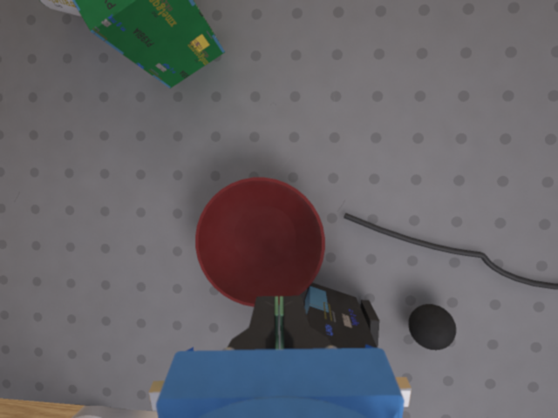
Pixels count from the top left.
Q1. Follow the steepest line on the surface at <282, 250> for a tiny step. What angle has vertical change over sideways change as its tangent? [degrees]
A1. 2

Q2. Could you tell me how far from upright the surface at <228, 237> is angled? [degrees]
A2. 52

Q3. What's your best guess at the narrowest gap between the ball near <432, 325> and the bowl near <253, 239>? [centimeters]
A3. 10.5

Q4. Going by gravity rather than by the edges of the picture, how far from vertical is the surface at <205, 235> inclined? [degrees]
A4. 19

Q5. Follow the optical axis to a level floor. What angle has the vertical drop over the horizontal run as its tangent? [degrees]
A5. 84

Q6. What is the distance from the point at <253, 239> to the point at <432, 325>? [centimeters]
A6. 19.1

